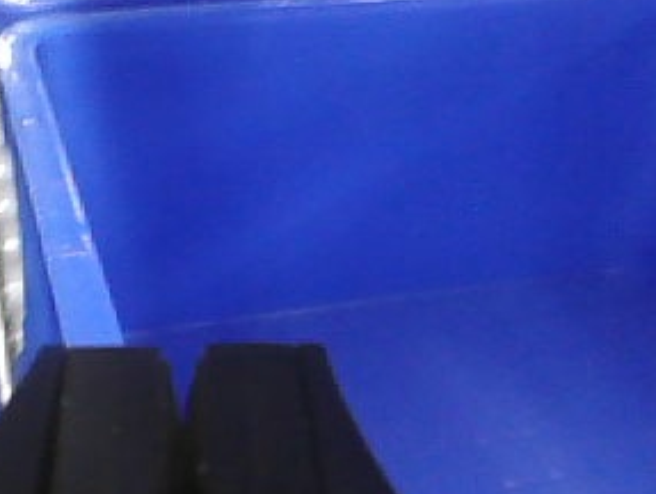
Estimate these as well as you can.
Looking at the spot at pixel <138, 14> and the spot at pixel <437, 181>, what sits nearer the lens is the spot at pixel <138, 14>.
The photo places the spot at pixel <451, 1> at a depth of 50.4 centimeters.
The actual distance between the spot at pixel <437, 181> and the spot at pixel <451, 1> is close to 9.2 centimeters.
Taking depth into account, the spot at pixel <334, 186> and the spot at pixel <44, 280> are 21.8 centimeters apart.
